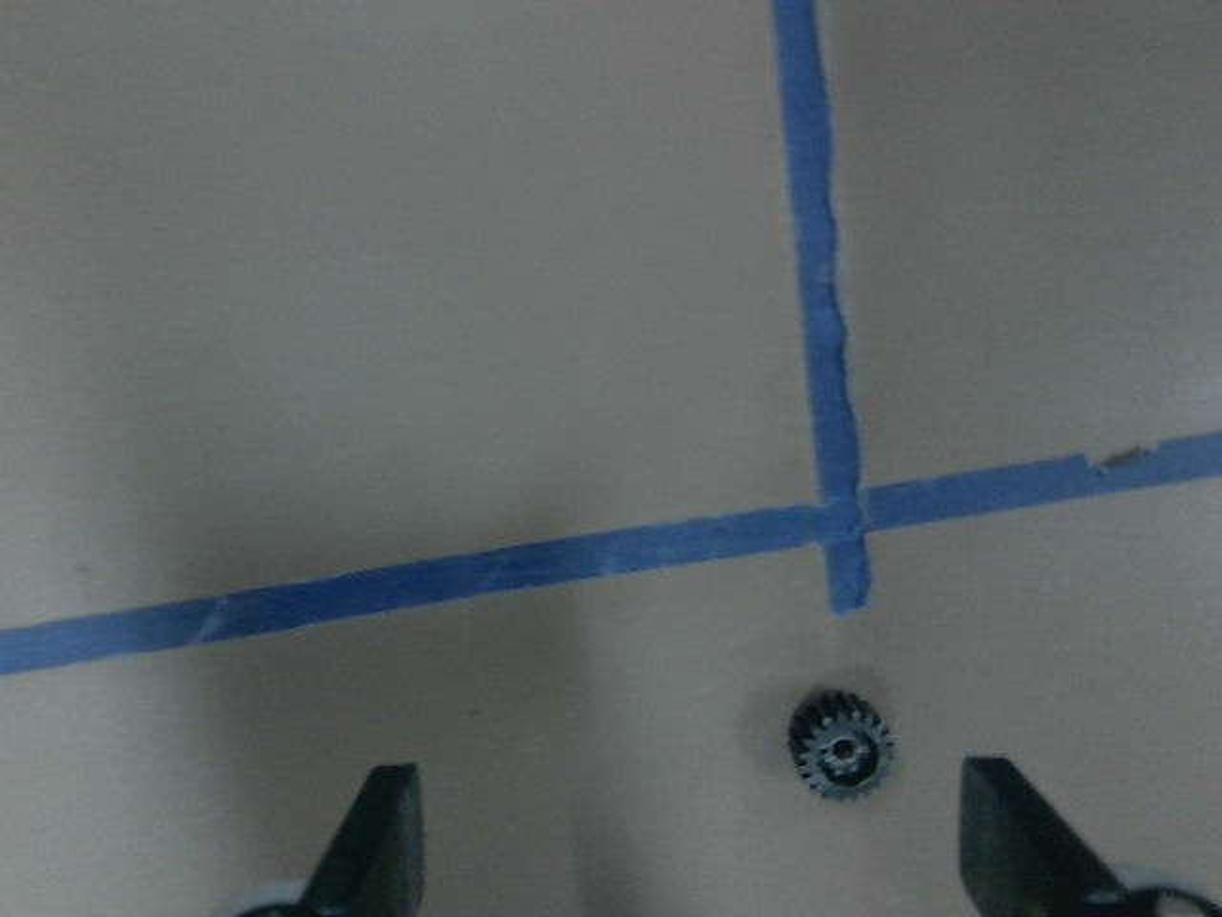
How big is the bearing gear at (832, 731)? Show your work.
Real size ~ 2.3 cm
Endpoints: (815, 700), (866, 791)
Size in pixels = sqrt((866 - 815)**2 + (791 - 700)**2) = 104 px
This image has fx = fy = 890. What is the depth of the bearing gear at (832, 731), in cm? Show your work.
Distance from the camera = focal length * real size / size in pixels = 890 * 2.3 / 104 = 19.7 cm
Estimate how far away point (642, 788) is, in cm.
20.3
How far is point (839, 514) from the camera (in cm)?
19.4
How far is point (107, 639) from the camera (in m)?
0.192
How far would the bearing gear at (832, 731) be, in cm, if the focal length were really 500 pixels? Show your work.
Distance from the camera = focal length * real size / size in pixels = 500 * 2.3 / 104 = 11.1 cm
